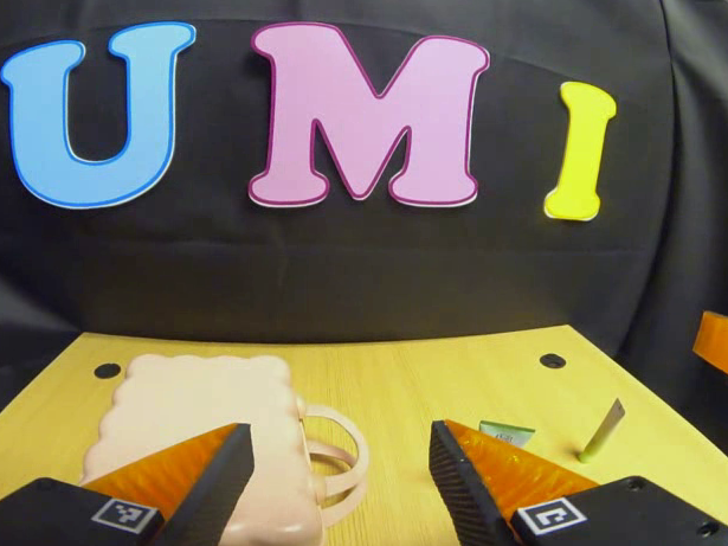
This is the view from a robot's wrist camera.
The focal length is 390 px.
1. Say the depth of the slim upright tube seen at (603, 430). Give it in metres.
0.399 m
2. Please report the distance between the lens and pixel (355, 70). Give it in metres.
0.471 m
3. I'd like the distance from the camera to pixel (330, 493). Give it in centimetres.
31.7 cm
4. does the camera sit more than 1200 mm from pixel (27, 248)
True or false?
False
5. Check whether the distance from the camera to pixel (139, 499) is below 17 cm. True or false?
True
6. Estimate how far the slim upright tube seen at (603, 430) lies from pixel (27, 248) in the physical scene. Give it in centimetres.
100.0 cm
